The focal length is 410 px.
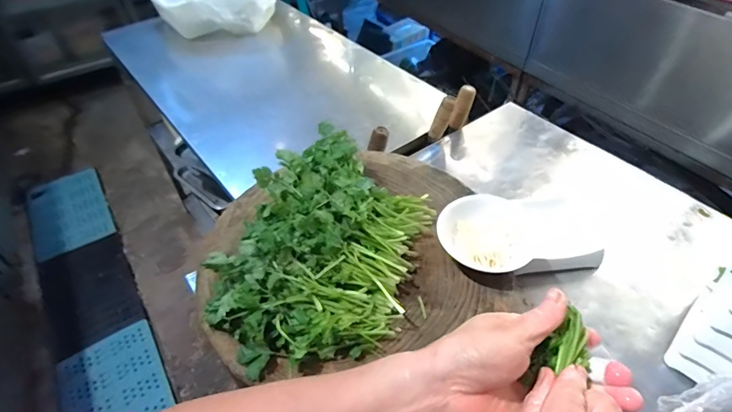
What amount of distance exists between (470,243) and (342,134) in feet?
0.77

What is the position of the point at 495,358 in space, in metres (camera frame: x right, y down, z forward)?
(0.081, 0.095, 0.258)

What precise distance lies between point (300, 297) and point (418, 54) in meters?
2.15

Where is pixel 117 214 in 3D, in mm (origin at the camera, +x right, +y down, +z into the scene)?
(-1065, 37, 1782)

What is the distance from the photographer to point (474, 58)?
67.47 inches

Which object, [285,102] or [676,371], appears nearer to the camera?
[676,371]

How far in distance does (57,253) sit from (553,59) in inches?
83.68

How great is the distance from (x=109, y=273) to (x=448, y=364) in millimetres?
1627

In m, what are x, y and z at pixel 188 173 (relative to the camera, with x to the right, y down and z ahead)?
(-0.521, -0.096, 1.216)

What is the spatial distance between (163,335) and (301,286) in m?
1.15

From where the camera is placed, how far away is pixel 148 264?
1.59 m

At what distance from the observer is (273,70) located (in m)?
1.11

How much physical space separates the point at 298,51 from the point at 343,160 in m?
0.65

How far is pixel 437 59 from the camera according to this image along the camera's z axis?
1.89m

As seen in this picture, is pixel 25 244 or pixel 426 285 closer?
pixel 426 285

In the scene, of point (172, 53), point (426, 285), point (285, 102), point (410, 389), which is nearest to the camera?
point (410, 389)

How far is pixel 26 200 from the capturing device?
180.4cm

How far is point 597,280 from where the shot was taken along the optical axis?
63.3 centimetres

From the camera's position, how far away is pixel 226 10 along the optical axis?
3.734 feet

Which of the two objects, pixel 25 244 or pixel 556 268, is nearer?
pixel 556 268

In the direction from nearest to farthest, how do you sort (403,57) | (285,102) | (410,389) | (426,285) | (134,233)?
(410,389), (426,285), (285,102), (134,233), (403,57)

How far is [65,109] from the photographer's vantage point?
2.29 metres

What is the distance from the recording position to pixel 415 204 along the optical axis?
570mm
